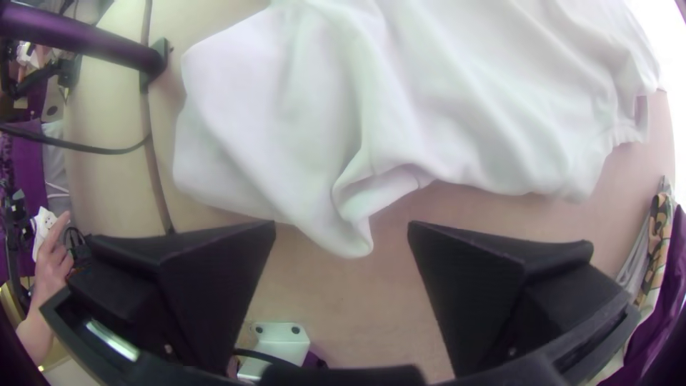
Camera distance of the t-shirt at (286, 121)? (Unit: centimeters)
13.2 cm

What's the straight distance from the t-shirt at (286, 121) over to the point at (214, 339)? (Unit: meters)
0.111 m

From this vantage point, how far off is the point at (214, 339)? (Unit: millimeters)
57 mm

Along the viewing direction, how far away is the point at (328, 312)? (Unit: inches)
7.0 in

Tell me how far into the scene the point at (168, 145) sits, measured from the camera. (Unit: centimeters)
19.5 cm

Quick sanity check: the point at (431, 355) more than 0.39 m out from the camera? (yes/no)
No

